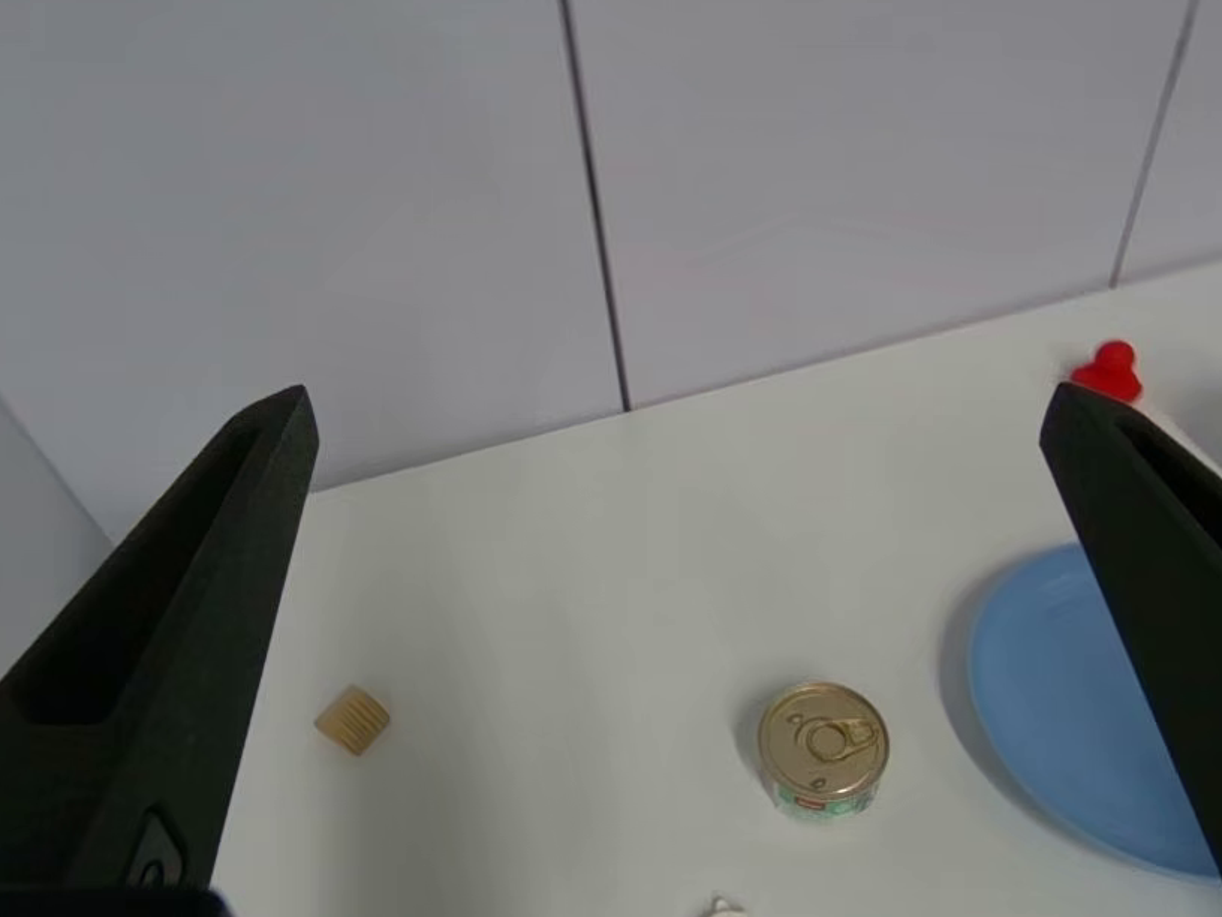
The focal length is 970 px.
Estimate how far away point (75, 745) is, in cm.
7.1
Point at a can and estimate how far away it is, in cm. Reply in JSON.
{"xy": [821, 728], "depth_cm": 49.4}
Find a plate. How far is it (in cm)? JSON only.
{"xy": [1061, 703], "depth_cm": 51.9}
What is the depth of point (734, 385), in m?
0.740
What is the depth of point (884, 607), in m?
0.581
